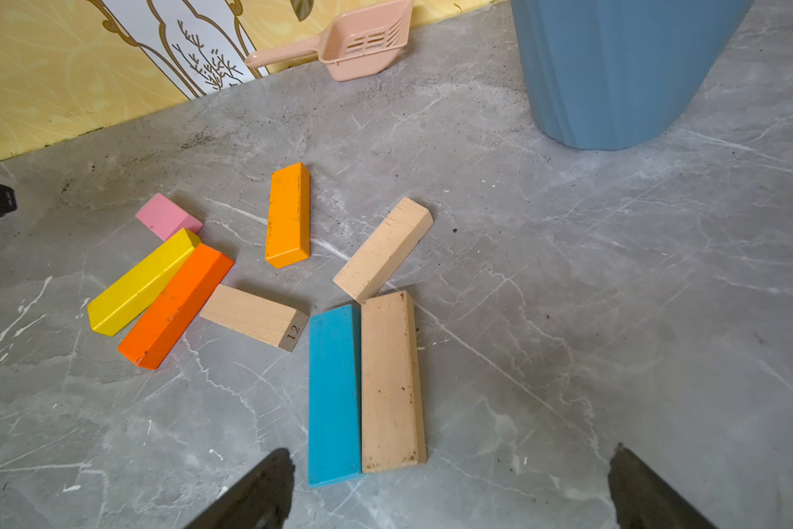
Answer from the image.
Question: Figure out if the end effector must move up or down in its own image frame to point at the blue pot at pixel (618, 51).
Answer: up

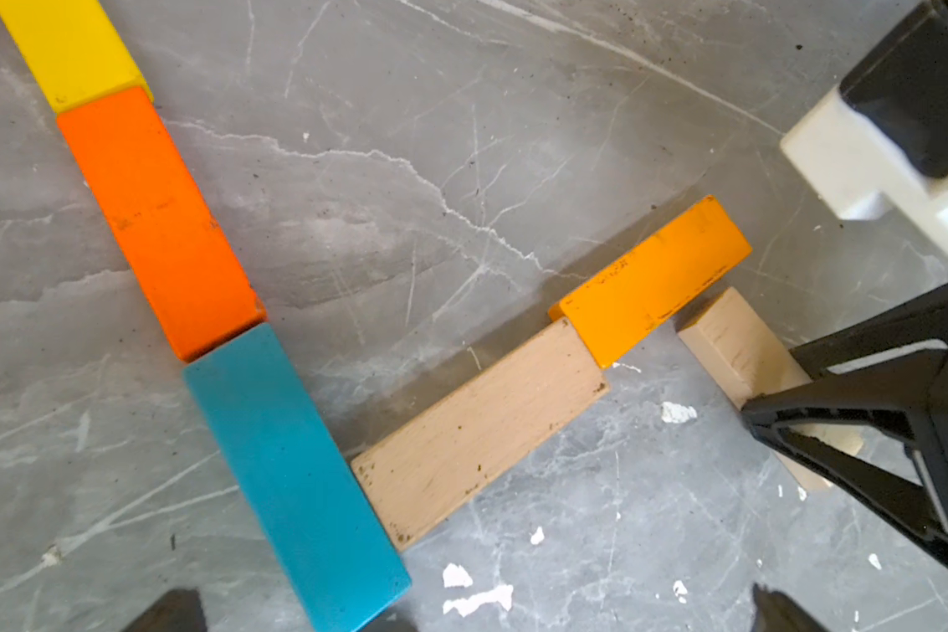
Question: Figure out if the end effector must move up or down in its own image frame to point at the yellow bar at pixel (79, 60).
Answer: up

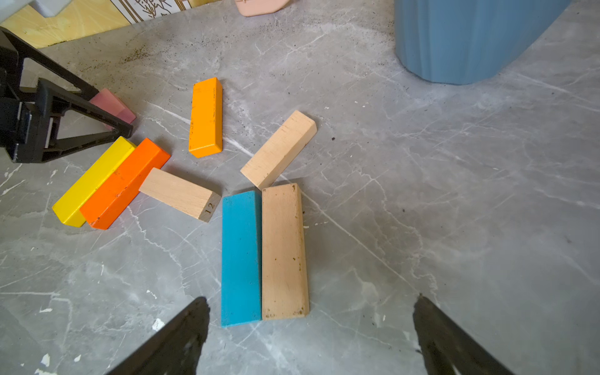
Question: Figure out if the end effector must move up or down in its own image frame to point at the blue pot at pixel (459, 39).
Answer: up

